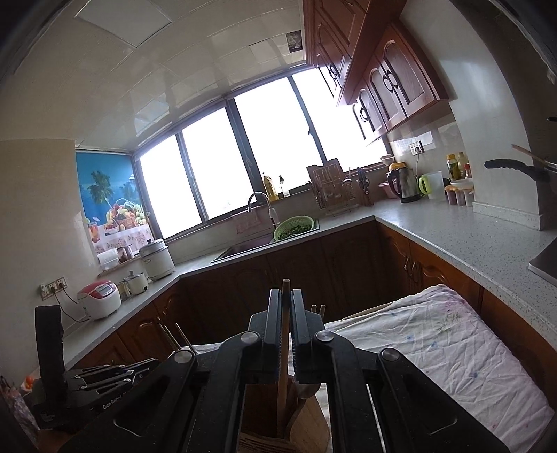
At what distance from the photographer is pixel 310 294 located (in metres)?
1.375

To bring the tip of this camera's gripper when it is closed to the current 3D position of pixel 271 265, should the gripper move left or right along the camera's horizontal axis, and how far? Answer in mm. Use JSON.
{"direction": "left", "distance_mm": 75}

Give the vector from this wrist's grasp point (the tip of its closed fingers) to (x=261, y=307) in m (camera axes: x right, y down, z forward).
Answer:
(-0.149, 0.444, 1.320)

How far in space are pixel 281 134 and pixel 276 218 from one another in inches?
33.77

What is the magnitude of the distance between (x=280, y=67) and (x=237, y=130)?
802 millimetres

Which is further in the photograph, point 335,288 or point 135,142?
point 135,142

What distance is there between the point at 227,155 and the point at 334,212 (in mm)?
1215

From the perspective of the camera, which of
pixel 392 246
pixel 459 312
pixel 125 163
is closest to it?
pixel 459 312

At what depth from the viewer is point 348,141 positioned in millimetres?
1809

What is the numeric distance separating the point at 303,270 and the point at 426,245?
84.4 cm

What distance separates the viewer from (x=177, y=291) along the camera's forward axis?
1.408 m

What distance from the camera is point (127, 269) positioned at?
60.59 inches

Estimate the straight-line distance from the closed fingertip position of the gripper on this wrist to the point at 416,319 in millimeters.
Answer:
387

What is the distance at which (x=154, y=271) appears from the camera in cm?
152.4

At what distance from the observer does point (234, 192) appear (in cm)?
208.1

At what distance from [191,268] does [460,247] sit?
1.662m

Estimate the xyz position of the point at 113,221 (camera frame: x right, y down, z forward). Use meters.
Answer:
(-1.670, -0.172, 1.625)

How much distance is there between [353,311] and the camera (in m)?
1.360

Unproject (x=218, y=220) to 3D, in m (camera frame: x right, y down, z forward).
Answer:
(-0.656, -0.194, 2.097)

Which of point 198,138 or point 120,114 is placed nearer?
point 120,114

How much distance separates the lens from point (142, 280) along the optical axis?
4.304 ft

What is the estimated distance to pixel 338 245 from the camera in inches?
49.98

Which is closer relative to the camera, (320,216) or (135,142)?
(320,216)

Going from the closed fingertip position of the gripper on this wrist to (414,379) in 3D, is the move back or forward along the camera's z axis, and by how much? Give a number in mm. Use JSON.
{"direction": "back", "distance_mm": 81}

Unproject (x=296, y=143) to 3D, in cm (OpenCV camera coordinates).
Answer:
(12.6, -90.2, 188.8)

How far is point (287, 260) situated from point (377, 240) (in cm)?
57.7

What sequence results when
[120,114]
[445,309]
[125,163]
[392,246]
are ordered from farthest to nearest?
[125,163], [120,114], [392,246], [445,309]
